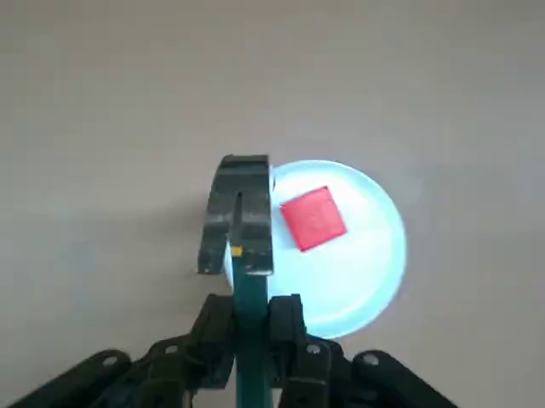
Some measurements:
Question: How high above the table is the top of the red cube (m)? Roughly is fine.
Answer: 0.05 m

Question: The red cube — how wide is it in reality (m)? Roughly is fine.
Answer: 0.05 m

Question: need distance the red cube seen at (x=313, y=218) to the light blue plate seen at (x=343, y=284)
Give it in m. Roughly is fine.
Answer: 0.09 m

